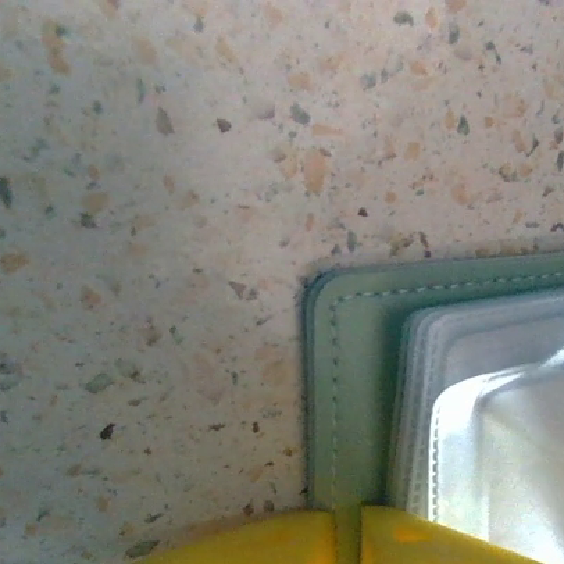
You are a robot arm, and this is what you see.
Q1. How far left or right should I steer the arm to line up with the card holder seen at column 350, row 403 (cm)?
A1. right: 0.2

